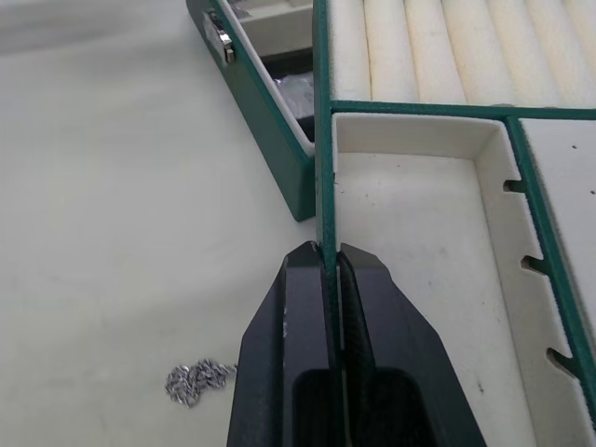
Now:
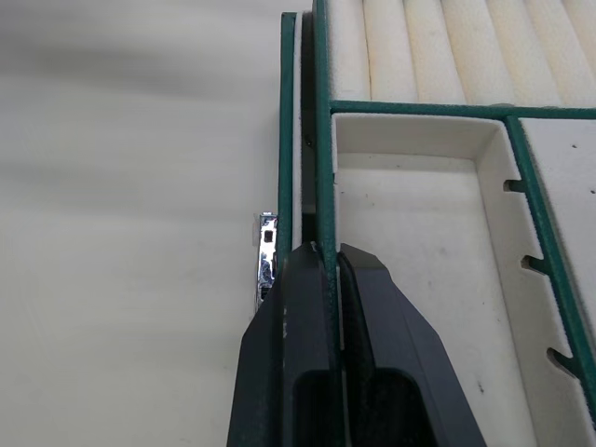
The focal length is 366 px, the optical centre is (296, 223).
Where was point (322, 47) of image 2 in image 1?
moved
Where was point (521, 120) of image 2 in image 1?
moved
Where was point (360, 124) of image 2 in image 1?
moved
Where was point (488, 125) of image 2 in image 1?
moved
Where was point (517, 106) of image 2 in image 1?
moved
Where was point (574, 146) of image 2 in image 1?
moved
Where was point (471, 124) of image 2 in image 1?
moved
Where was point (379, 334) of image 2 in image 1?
on the gripper
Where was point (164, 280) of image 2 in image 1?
[160, 106]
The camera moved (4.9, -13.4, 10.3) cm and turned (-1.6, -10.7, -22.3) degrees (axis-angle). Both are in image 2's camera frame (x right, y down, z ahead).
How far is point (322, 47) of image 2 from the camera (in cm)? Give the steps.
Same point in image 1: it moved, so can't triangulate
Estimated depth ≈ 12.0 cm
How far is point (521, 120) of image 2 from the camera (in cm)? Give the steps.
Same point in image 1: it moved, so can't triangulate
Estimated depth ≈ 11.9 cm
